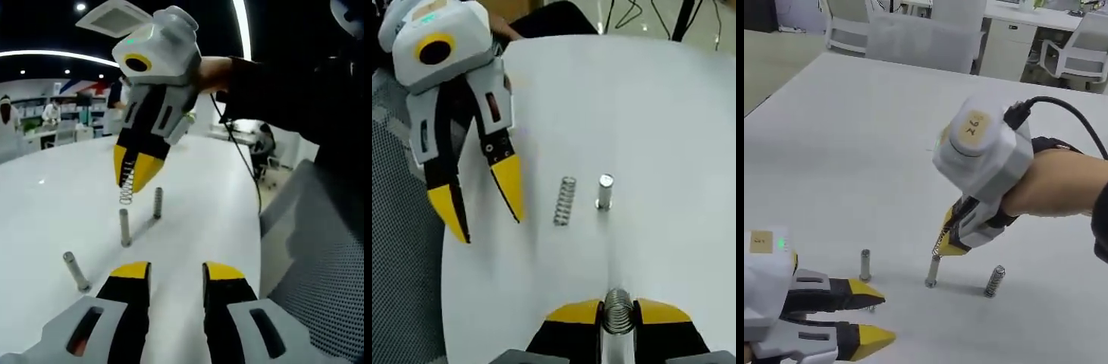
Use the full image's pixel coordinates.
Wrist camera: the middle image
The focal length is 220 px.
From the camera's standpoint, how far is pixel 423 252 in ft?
0.798

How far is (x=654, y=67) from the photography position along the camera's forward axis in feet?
1.096

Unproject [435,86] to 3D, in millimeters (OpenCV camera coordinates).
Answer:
(-99, -77, 151)

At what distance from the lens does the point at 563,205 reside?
234mm

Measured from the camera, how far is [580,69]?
346mm

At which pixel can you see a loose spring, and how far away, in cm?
(564, 201), 23.6 cm

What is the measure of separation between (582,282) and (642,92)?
0.910 feet

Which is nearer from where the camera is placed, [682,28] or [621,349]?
[621,349]

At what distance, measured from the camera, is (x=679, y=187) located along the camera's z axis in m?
0.226

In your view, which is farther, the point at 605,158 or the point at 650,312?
the point at 605,158

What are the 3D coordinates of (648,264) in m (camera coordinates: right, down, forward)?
(0.090, 0.081, 0.194)

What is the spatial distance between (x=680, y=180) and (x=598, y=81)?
0.663ft

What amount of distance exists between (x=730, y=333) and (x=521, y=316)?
222 mm

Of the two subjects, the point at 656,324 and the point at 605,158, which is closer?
the point at 656,324

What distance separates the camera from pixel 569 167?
10.17 inches

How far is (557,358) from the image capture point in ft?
0.179

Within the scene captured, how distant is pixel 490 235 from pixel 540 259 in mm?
63

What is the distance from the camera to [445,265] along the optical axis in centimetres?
23.0
